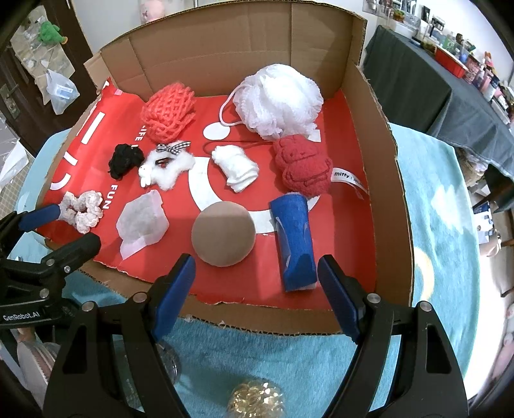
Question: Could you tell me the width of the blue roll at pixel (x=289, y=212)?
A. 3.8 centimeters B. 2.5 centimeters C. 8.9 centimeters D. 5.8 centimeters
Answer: B. 2.5 centimeters

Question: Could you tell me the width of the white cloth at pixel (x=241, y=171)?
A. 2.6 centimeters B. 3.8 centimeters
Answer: A. 2.6 centimeters

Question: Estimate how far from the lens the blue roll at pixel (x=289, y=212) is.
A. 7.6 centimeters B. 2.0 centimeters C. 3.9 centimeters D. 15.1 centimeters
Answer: D. 15.1 centimeters

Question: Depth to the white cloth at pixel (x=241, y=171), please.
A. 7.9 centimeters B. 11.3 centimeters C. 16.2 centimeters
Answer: C. 16.2 centimeters

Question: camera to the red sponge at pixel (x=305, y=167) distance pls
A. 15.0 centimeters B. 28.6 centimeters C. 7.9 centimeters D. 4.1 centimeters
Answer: A. 15.0 centimeters

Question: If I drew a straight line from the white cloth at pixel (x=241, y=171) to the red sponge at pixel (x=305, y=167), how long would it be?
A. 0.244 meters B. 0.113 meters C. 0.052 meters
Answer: C. 0.052 meters

